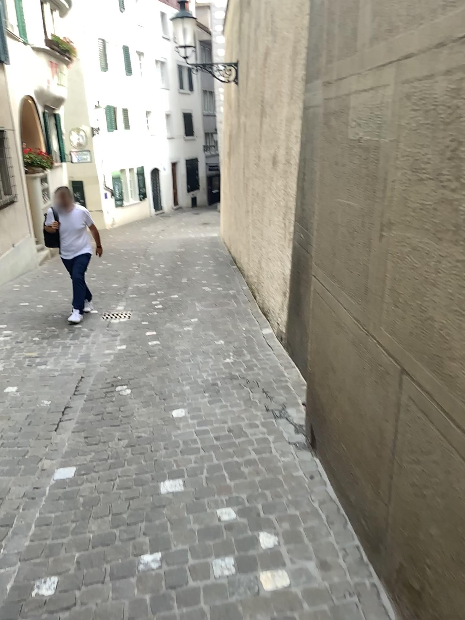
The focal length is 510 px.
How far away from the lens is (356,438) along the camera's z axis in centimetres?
206

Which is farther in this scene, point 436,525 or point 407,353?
point 407,353

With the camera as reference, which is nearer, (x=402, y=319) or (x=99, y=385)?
(x=402, y=319)

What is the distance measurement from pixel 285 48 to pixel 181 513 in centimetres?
362

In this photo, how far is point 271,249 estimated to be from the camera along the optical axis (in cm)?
488

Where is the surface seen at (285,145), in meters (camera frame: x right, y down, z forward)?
(0.45, -1.30, 4.25)

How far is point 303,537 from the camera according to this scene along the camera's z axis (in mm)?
2113

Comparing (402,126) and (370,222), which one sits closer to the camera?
(402,126)

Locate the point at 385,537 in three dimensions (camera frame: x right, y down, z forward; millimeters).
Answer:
(526, 803, 1761)

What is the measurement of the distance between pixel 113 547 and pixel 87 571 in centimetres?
15

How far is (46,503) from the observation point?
8.16 feet

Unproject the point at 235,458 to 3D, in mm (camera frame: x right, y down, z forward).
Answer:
(18, 829, 2758)

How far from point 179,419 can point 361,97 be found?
221cm

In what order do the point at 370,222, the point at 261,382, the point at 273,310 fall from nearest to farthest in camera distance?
the point at 370,222 → the point at 261,382 → the point at 273,310

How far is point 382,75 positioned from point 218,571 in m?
1.86

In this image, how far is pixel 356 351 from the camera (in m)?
2.03

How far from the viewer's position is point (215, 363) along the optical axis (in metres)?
4.26

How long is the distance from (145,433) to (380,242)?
2003 millimetres

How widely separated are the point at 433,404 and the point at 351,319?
2.36 feet

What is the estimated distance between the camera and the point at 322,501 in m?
2.33

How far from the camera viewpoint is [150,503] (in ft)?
7.95

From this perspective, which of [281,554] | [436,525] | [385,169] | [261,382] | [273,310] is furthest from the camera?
[273,310]

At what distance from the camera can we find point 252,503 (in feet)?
7.73
